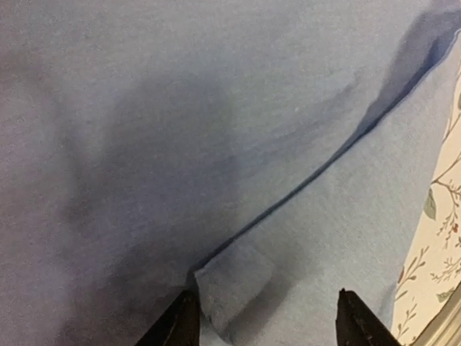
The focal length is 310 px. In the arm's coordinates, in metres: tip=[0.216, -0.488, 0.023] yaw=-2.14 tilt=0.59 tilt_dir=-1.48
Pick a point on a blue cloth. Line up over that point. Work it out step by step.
Blue cloth: pixel (174, 82)
Going straight down, the gripper lands at: (250, 286)
Offset right in the picture ≈ -0.023 m
Offset up in the picture ≈ 0.073 m
Picture right, in the arm's axes = (cos(yaw), sin(yaw)) = (cos(-2.14), sin(-2.14)) = (-0.539, -0.842)
Picture up, in the arm's axes = (-sin(yaw), cos(yaw)) = (0.842, -0.539)
Move = offset right × picture right + offset up × picture up = -0.023 × (-0.539, -0.842) + 0.073 × (0.842, -0.539) = (0.074, -0.020) m
New position = tip + move = (0.216, -0.488) + (0.074, -0.020) = (0.290, -0.508) m
Length of the move = √(0.074² + (-0.020)²) = 0.077 m
Lined up already (within 0.02 m)? 0.077 ≥ 0.02, so no
